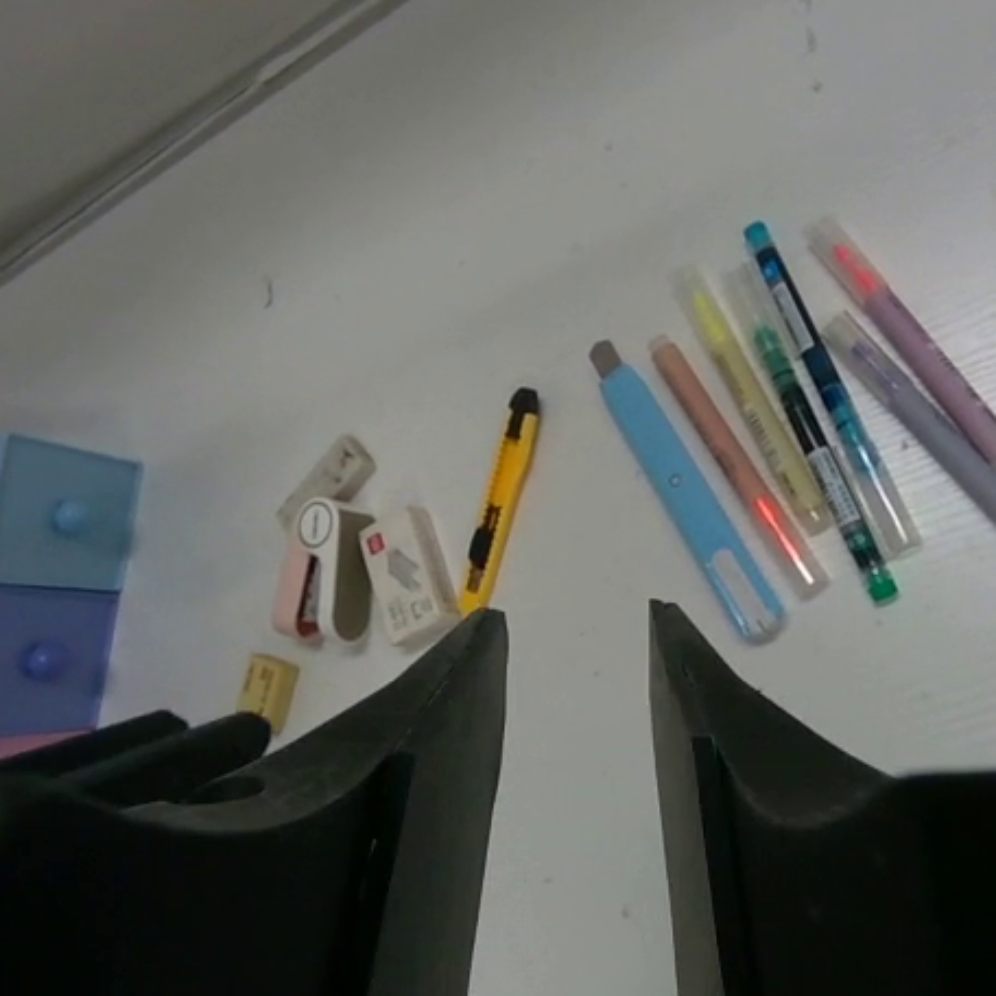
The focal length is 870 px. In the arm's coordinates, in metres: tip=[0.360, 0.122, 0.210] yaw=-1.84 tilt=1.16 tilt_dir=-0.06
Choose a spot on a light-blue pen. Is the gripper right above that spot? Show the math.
Light-blue pen: pixel (713, 538)
Spot straight below the gripper: (820, 671)
Offset right in the picture ~ -0.034 m
Offset up in the picture ~ 0.051 m
Picture right, in the arm's axes = (cos(yaw), sin(yaw)) = (cos(-1.84), sin(-1.84)) = (-0.266, -0.964)
Picture up, in the arm's axes = (-sin(yaw), cos(yaw)) = (0.964, -0.266)
Move = offset right * picture right + offset up * picture up = -0.034 * (-0.266, -0.964) + 0.051 * (0.964, -0.266) = (0.058, 0.019) m
New position = tip + move = (0.360, 0.122) + (0.058, 0.019) = (0.418, 0.141) m
Distance to move = sqrt(0.058**2 + 0.019**2) = 0.061 m
Lined up (within 0.02 m)? 0.061 >= 0.02, so no
